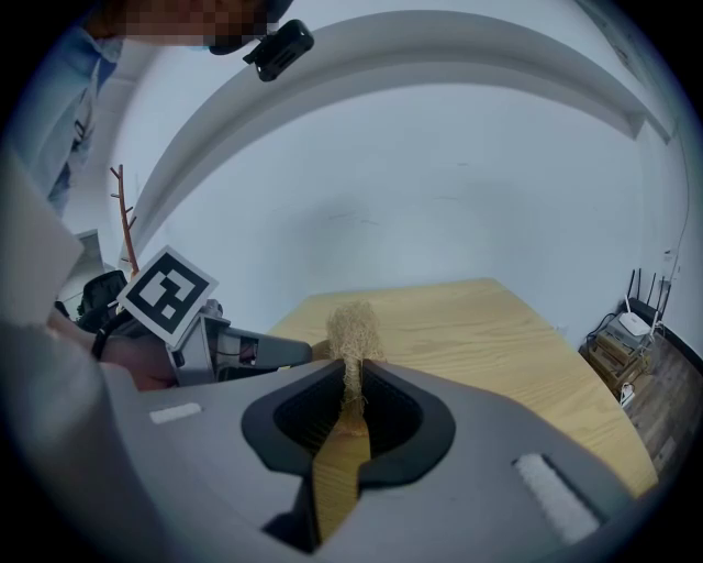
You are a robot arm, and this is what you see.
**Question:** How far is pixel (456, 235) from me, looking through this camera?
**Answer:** about 39.2 cm

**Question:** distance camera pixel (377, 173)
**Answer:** about 39.3 cm

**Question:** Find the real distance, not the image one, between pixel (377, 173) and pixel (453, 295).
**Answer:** about 36.7 cm

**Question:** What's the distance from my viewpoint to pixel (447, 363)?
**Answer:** about 19.8 cm

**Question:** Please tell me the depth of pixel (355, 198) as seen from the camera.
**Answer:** about 42.8 cm

